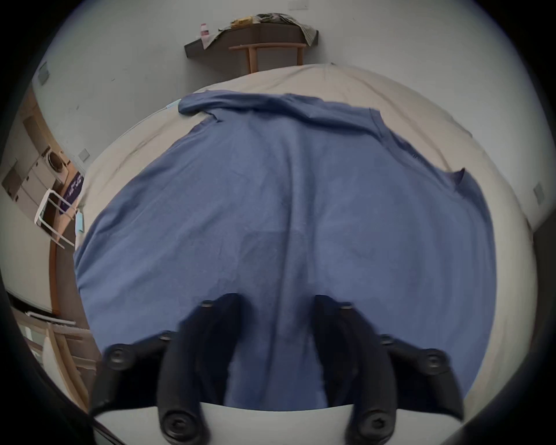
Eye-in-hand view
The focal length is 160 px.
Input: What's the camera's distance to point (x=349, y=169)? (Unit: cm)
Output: 15.9 cm.
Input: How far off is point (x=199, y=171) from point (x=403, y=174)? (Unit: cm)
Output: 24.4 cm.
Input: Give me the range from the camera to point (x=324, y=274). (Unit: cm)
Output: 11.8 cm.
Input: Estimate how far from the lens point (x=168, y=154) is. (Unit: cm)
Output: 16.6 cm.
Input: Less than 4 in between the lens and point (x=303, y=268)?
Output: Nope.
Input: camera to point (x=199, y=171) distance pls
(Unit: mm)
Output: 167 mm.
